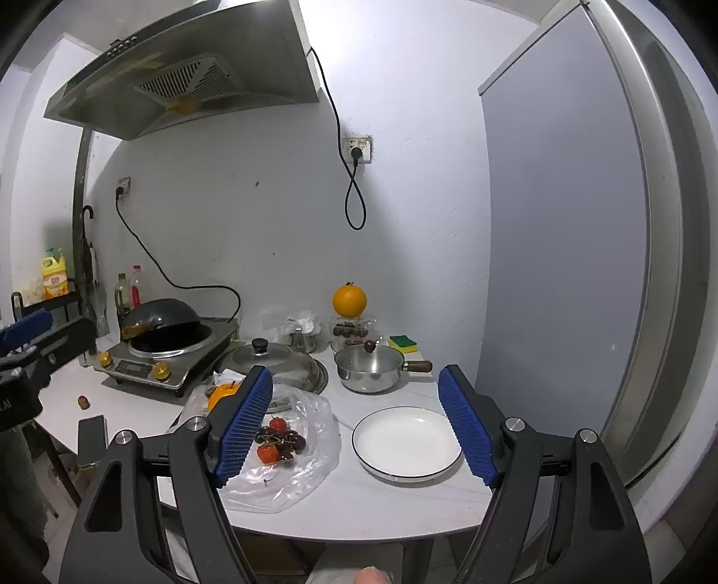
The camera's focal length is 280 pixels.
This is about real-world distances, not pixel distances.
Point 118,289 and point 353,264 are 94.3 cm apart.
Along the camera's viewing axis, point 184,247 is 86.9 cm out.
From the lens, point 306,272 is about 88.7 cm away.
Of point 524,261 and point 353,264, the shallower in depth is point 524,261.
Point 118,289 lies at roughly 80.4 cm from the camera.
